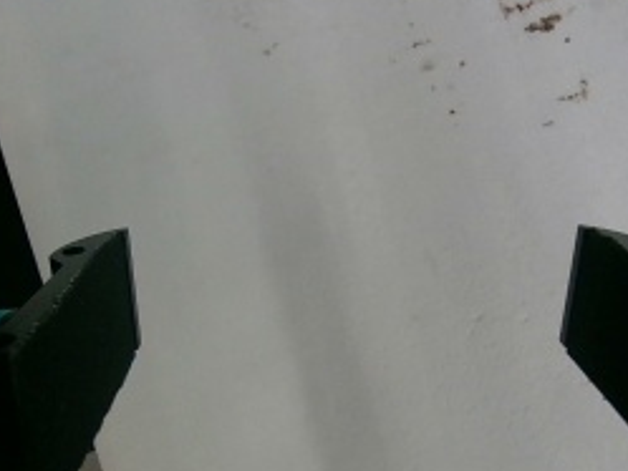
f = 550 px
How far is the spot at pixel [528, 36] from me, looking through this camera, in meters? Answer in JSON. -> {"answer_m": 0.239}
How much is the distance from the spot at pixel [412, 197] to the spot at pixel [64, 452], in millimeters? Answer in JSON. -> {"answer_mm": 183}
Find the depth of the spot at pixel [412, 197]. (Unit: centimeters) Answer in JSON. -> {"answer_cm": 23.4}
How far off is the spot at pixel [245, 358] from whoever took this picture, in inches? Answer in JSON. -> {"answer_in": 9.0}
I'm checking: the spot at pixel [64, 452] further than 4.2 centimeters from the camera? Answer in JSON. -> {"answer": true}
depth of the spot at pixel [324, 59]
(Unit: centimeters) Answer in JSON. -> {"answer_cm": 23.5}
